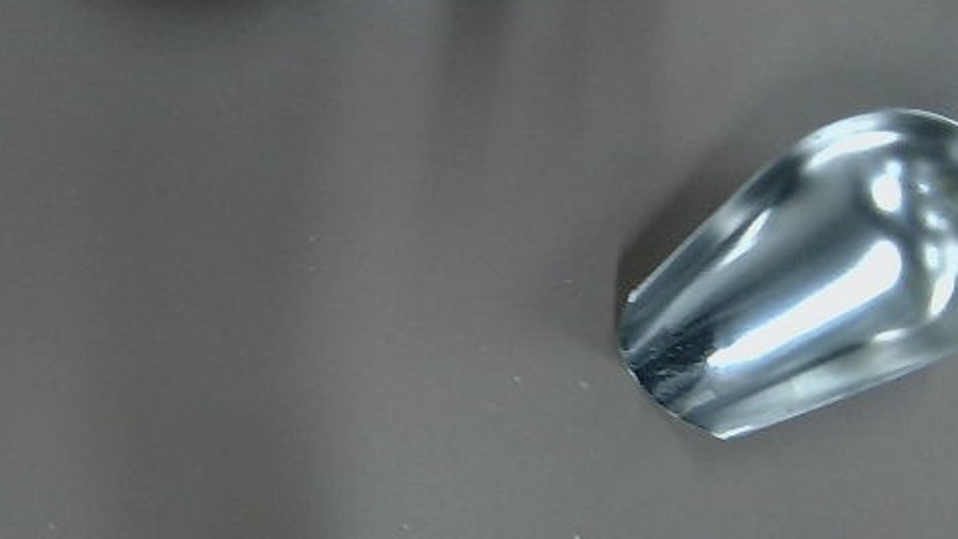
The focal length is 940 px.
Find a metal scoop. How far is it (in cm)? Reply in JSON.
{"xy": [869, 250], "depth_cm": 36.0}
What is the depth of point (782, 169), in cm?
34.9
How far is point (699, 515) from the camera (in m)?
0.384
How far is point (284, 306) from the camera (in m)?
0.382
